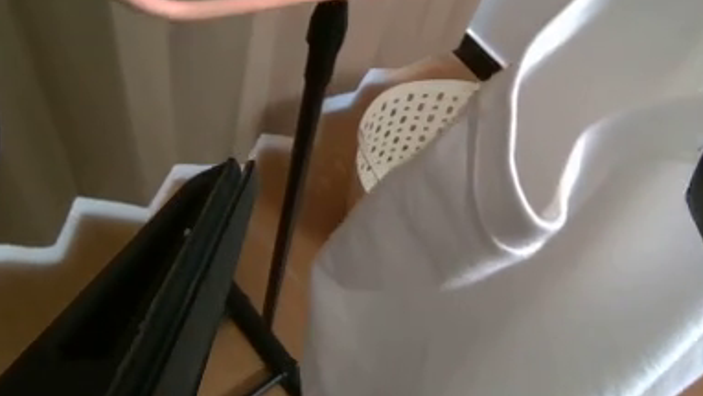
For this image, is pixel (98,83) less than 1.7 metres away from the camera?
yes
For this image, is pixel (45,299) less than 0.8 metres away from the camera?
no
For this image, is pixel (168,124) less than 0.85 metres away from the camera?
no
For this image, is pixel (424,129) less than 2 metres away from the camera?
yes
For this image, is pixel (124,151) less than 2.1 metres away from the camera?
yes
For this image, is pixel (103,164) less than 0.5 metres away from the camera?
no
